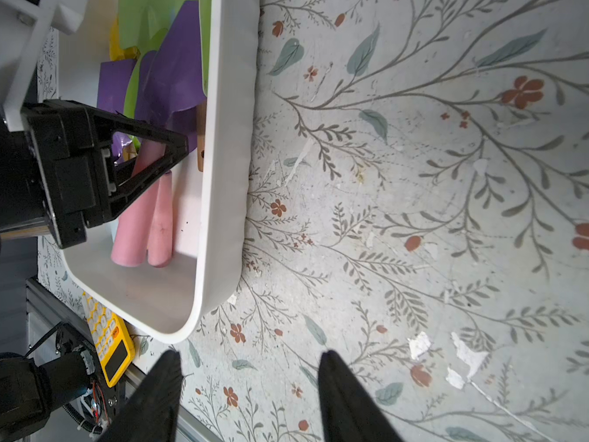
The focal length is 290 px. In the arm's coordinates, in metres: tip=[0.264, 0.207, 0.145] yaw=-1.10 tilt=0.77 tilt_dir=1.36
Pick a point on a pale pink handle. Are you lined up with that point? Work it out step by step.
Pale pink handle: at (136, 218)
Where the gripper would land if lowered straight down: (371, 277)
Gap right in the image ~ -0.189 m
Gap up in the image ~ 0.032 m
Image right, in the arm's axes = (cos(yaw), sin(yaw)) = (cos(-1.10), sin(-1.10)) = (0.454, -0.891)
Image up, in the arm's axes = (-sin(yaw), cos(yaw)) = (0.891, 0.454)
Move = gap right * image right + gap up * image up = -0.189 * (0.454, -0.891) + 0.032 * (0.891, 0.454) = (-0.057, 0.183) m
Target = tip + move = (0.264, 0.207) + (-0.057, 0.183) = (0.207, 0.390) m
Length of the move = sqrt((-0.057)**2 + 0.183**2) = 0.192 m
Lined up (within 0.02 m)? 0.192 >= 0.02, so no
